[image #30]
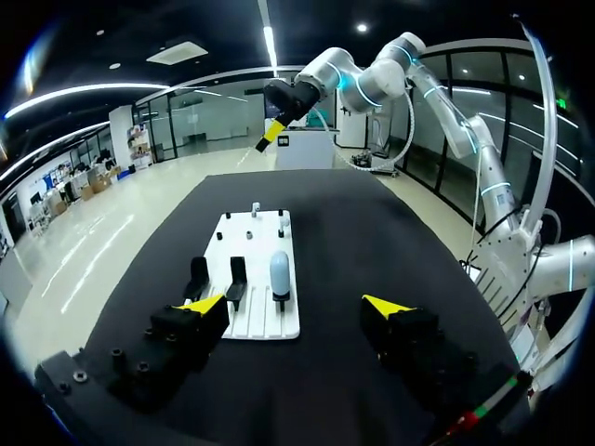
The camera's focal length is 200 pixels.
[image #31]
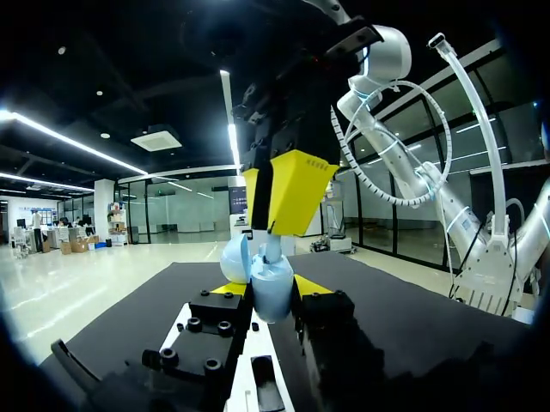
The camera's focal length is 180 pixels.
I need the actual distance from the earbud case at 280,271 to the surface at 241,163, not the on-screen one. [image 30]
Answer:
around 3.50 m
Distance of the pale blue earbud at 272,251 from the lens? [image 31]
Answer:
around 0.10 m
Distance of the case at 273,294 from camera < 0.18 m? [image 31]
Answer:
yes
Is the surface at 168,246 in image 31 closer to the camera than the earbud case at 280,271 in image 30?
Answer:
no
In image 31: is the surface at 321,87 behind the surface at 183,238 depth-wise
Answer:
no
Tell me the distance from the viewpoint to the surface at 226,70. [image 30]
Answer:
around 3.41 m
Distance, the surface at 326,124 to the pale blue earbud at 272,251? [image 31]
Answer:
around 0.07 m
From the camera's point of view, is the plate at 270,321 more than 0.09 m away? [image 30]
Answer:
yes
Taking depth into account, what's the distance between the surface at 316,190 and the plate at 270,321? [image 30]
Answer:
around 0.44 m
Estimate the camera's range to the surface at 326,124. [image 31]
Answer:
around 0.07 m
